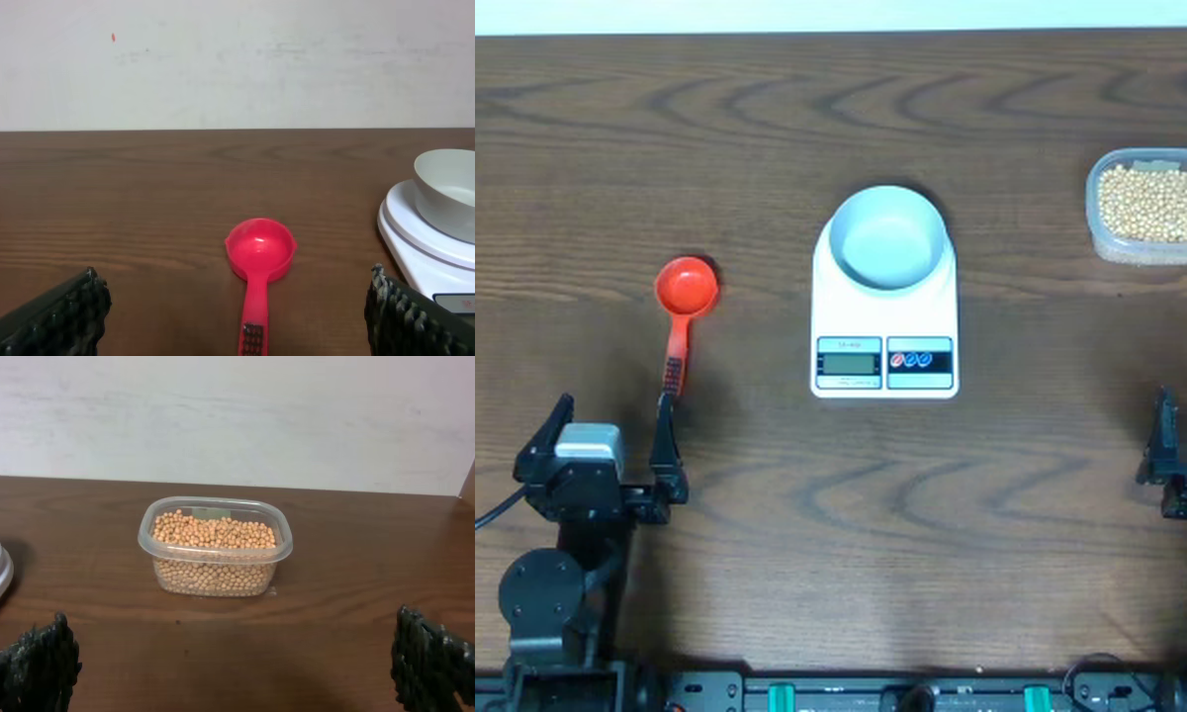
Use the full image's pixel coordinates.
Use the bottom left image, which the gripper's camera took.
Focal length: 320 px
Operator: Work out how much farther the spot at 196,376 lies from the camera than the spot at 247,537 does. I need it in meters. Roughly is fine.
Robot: roughly 0.16 metres
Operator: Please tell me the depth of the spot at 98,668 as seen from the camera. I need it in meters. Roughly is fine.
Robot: roughly 0.27 metres
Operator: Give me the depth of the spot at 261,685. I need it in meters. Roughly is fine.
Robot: roughly 0.27 metres
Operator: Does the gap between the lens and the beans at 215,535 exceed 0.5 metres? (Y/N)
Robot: N
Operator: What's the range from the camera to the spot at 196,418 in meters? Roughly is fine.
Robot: roughly 0.56 metres
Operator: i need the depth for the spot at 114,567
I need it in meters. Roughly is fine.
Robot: roughly 0.38 metres
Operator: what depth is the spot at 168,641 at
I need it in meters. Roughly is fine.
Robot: roughly 0.30 metres
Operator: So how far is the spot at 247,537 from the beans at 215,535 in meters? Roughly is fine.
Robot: roughly 0.04 metres
